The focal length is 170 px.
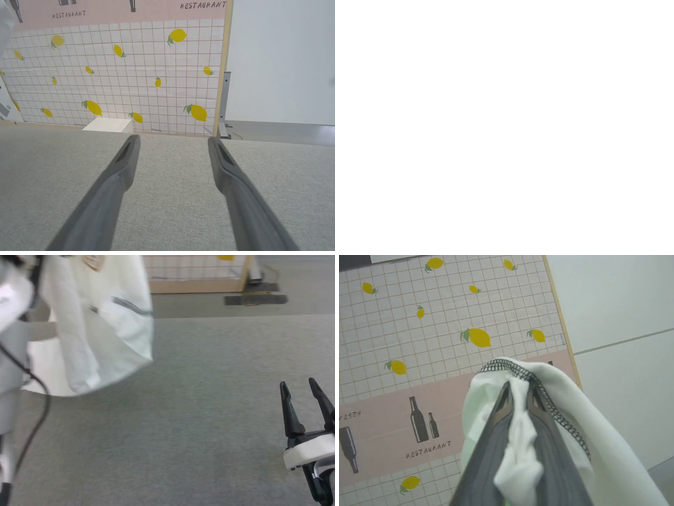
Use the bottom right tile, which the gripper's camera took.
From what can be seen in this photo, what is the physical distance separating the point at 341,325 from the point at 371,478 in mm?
625

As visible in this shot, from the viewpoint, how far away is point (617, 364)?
977 millimetres

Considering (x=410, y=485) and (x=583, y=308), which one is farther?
(x=583, y=308)

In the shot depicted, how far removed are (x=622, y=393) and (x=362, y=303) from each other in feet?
4.421

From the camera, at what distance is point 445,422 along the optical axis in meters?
0.738

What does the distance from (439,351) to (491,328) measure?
242mm

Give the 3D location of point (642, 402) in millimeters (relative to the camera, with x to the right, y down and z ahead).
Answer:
(805, 130, 996)

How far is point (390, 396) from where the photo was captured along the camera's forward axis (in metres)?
0.708

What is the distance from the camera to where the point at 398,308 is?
0.711 meters

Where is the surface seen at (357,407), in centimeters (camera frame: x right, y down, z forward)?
(-59.0, 10.7, 69.2)

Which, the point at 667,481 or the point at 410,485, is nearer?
the point at 410,485

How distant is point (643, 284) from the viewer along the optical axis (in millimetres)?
981

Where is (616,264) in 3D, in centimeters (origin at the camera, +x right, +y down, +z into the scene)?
(65.0, -69.2, 96.1)

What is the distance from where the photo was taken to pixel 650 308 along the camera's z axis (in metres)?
0.985

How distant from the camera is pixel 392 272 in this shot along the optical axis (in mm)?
710

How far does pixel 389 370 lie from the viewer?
2.320ft

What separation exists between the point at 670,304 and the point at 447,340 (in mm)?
1340

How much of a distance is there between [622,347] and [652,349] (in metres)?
0.206

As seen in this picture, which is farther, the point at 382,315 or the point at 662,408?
the point at 662,408

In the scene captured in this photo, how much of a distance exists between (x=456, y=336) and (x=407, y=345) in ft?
0.657

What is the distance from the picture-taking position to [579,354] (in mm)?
951
